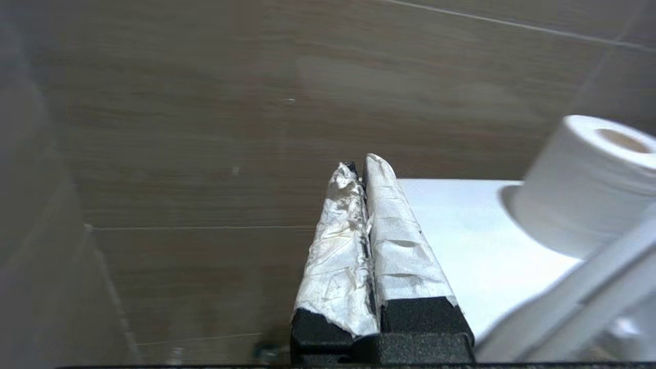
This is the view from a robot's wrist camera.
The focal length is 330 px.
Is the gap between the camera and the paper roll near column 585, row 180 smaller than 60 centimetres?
yep
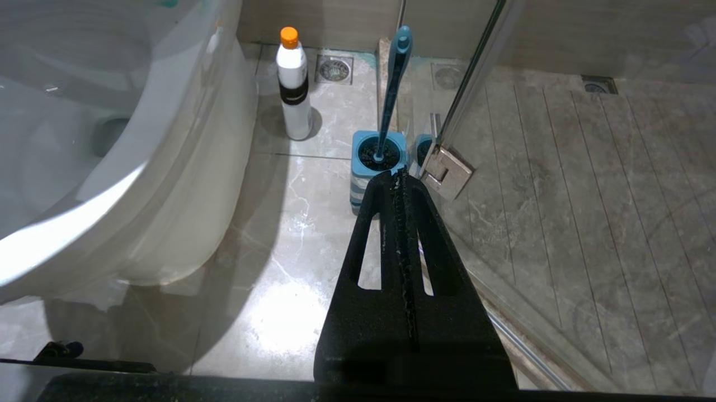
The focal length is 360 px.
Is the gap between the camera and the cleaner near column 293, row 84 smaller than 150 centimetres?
yep
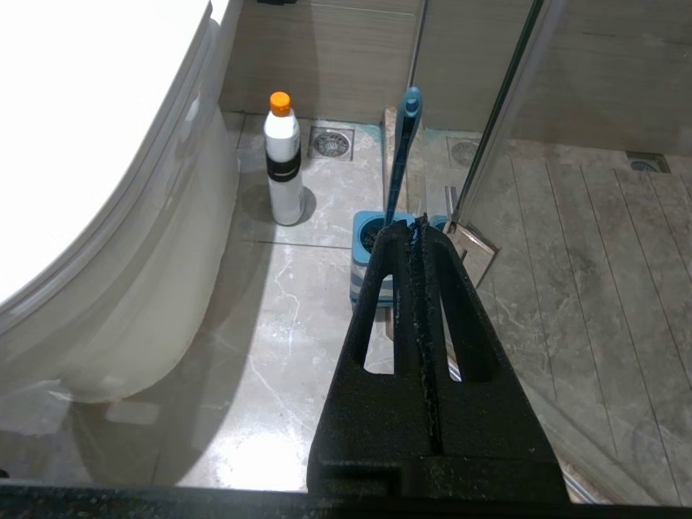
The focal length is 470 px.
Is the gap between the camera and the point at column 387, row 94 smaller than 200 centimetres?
yep
